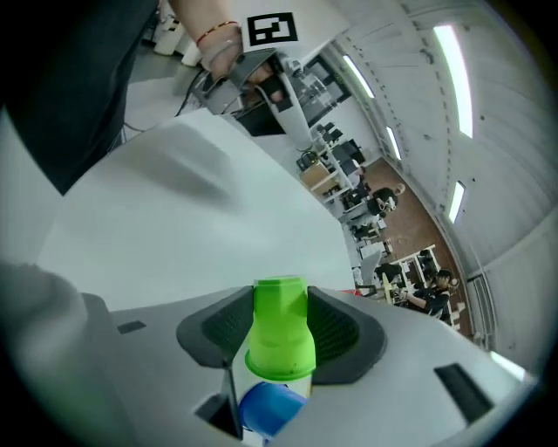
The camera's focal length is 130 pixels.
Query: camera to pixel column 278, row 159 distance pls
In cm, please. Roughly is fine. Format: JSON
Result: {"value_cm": 234}
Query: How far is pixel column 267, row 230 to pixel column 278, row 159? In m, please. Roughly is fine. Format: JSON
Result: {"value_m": 2.45}
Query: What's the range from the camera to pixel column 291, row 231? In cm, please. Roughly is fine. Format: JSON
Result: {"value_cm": 26}
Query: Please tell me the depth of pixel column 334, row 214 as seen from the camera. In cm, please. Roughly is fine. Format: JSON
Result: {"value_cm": 327}
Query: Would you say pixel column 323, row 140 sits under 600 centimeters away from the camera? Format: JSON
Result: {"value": true}
